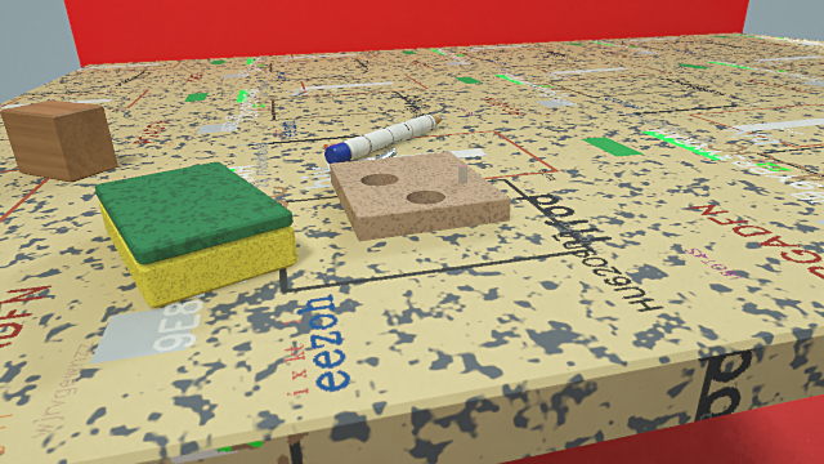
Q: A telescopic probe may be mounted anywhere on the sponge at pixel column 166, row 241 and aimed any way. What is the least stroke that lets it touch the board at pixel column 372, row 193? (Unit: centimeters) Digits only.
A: 3.1
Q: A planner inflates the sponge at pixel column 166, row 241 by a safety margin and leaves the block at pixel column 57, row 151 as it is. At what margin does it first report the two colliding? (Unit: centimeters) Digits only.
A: 9.4
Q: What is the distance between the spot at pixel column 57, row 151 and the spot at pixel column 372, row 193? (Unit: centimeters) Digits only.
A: 19.9
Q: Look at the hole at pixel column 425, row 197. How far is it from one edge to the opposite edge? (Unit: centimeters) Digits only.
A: 1.9
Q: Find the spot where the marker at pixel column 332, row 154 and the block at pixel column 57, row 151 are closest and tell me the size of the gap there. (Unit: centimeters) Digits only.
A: 13.4
